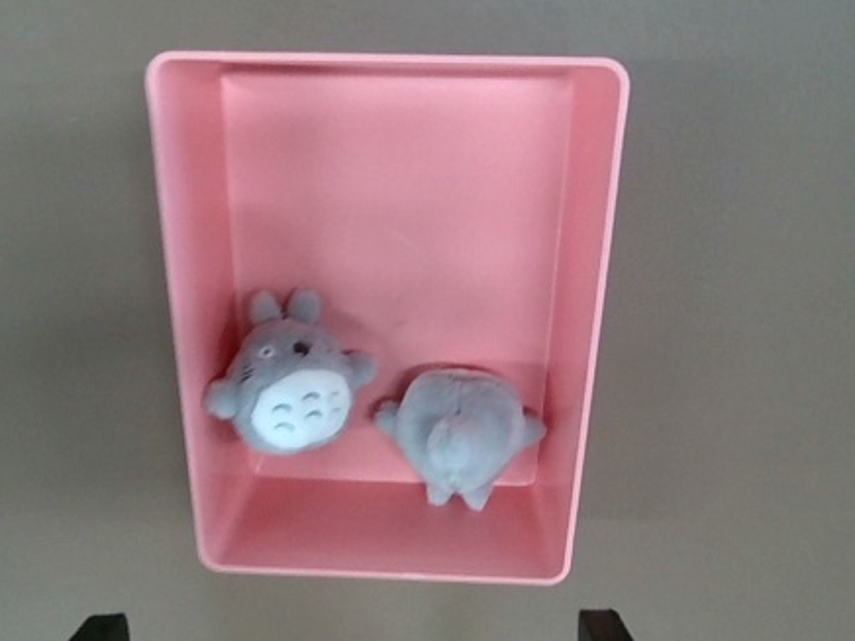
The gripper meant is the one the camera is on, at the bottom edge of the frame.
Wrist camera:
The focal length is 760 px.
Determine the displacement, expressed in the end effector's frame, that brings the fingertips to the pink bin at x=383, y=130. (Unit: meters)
Right by 0.001 m; up by 0.160 m; forward by 0.336 m
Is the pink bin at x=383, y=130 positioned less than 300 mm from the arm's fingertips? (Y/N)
N
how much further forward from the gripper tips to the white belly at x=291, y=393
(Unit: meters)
0.317 m
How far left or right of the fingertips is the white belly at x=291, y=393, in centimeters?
Left by 5.7 cm
